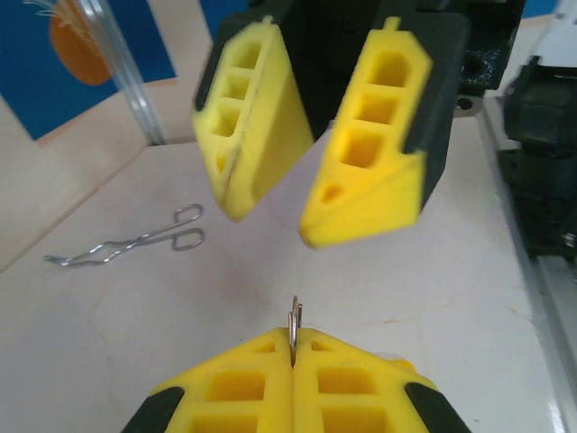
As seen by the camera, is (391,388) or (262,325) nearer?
(391,388)

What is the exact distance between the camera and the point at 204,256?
46.5cm

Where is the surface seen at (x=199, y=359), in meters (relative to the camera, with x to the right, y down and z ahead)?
(-0.086, 0.139, 0.342)

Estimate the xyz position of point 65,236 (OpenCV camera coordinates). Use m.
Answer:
(-0.375, 0.035, 0.589)

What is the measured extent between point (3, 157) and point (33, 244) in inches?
6.09

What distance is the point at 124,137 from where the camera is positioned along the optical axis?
2.730 ft

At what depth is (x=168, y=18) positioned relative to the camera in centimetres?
72.7

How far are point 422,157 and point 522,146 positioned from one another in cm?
36.8

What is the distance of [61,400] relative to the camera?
1.114 ft

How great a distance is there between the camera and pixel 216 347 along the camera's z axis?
13.73 inches

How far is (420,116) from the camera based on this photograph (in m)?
0.090

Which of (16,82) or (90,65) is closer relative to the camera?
(16,82)

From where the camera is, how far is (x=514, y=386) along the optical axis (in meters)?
0.261

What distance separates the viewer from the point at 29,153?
2.058 feet

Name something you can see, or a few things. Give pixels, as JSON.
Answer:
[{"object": "keyring", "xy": [294, 316]}]

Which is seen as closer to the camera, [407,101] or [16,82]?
[407,101]

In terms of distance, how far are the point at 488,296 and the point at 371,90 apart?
302 millimetres

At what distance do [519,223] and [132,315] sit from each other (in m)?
0.446
